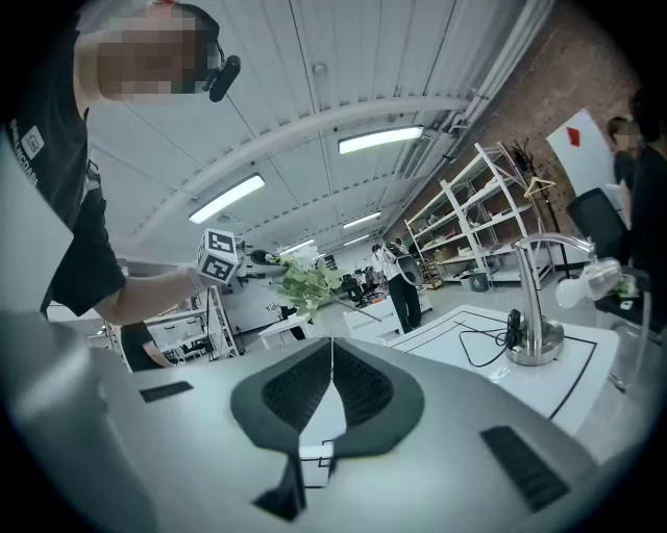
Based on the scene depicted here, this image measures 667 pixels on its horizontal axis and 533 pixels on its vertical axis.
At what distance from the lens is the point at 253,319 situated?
14.650 ft

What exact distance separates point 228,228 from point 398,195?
4573 mm

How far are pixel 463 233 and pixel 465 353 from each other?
2.897 metres

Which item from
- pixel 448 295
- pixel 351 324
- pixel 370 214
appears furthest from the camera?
pixel 370 214

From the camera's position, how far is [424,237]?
4.202 m

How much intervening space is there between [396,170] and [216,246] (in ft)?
12.312

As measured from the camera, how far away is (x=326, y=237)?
16.384 feet

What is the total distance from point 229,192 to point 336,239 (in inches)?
143.24

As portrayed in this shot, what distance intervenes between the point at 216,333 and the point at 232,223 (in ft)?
7.706

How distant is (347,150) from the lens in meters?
1.671

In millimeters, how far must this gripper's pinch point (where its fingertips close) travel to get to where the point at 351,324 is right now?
1058

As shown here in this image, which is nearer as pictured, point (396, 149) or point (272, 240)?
point (396, 149)

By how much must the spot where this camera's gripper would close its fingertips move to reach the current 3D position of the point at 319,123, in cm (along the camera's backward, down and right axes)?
(-126.8, -157.5, -16.0)

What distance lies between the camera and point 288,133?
4.541 feet

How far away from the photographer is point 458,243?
117.45 inches

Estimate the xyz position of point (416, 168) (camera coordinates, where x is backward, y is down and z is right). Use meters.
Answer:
(-2.710, -1.937, 1.660)

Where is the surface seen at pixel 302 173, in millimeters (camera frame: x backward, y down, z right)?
(-2340, -1468, -523)

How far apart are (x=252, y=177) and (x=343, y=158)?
1.541m

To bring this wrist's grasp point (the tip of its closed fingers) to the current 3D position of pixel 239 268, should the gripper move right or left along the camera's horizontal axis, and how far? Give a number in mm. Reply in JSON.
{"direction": "left", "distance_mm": 186}

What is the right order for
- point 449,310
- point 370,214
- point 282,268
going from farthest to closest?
point 370,214 > point 449,310 > point 282,268

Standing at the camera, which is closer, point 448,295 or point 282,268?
point 282,268

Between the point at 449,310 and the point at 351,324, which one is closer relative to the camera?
the point at 351,324

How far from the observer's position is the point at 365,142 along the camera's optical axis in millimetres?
1603

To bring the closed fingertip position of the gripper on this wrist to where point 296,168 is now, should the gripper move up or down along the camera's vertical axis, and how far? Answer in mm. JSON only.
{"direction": "up", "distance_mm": 1513}

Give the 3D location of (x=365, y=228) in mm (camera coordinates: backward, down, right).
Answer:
(-4881, -1100, 969)

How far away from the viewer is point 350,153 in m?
2.262

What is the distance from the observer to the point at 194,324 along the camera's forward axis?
244.4cm
